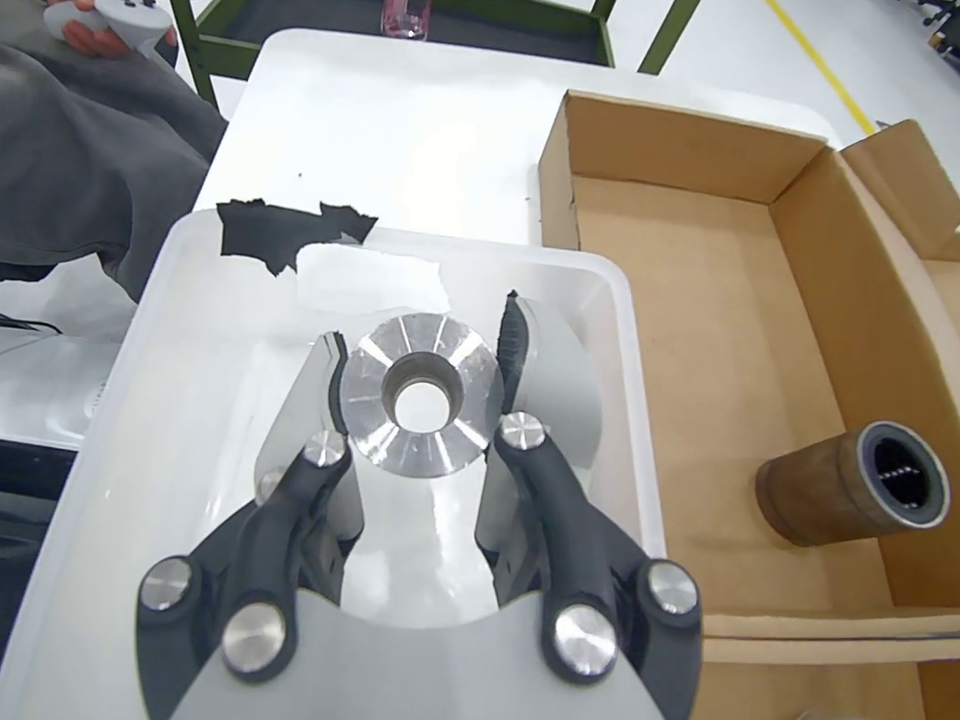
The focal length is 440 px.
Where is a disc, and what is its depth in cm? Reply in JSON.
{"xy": [460, 364], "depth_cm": 11.3}
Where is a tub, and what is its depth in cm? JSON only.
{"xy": [490, 262], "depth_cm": 19.5}
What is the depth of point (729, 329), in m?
0.300
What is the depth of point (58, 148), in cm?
35.8
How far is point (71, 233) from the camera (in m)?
0.400
